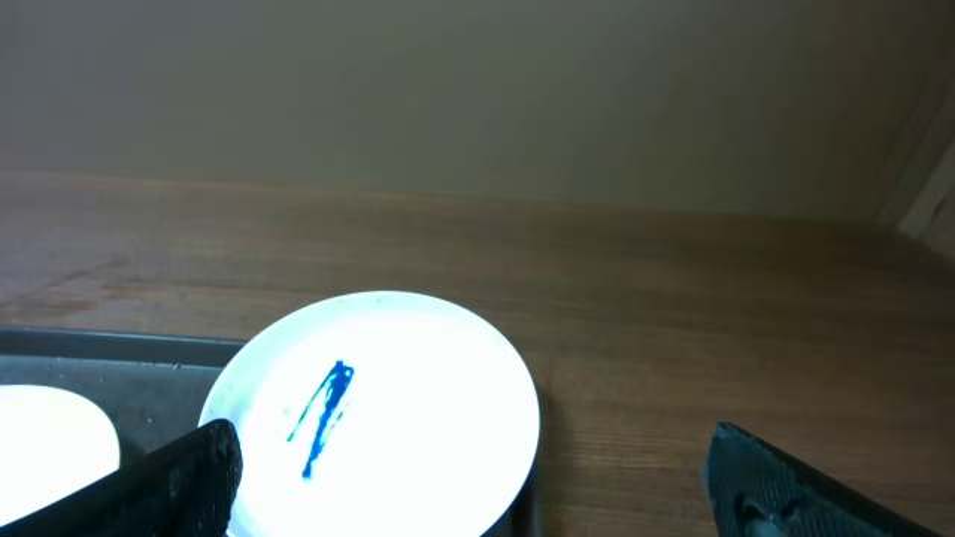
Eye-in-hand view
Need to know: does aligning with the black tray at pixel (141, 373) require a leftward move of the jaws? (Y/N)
Y
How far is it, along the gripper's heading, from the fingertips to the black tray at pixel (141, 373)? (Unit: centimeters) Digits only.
18.8
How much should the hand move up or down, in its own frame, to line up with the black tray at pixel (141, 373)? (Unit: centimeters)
down: 12.6
